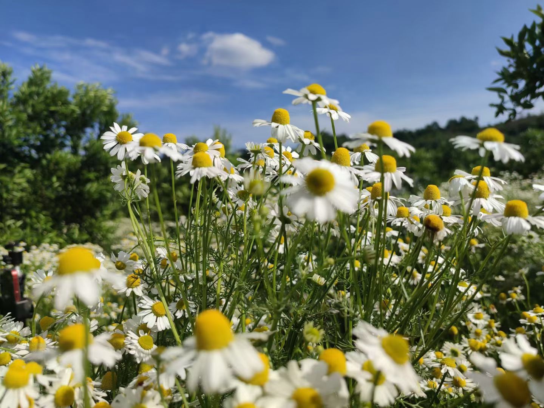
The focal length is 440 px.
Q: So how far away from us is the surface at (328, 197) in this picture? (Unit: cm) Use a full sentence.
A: The distance from the camera to the surface at (328, 197) is 11.6 cm.
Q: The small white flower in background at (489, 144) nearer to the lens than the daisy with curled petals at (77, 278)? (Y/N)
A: N
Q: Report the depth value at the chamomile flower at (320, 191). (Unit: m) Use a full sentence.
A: The range from the camera to the chamomile flower at (320, 191) is 0.116 m.
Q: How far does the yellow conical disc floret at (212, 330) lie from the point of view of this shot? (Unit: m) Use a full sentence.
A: From where the picture was taken, the yellow conical disc floret at (212, 330) is about 0.091 m away.
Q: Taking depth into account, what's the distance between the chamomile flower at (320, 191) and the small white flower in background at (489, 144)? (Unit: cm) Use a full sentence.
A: The estimated distance from the small white flower in background at (489, 144) to the chamomile flower at (320, 191) is 5.2 cm.
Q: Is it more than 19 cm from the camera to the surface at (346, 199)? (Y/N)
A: N
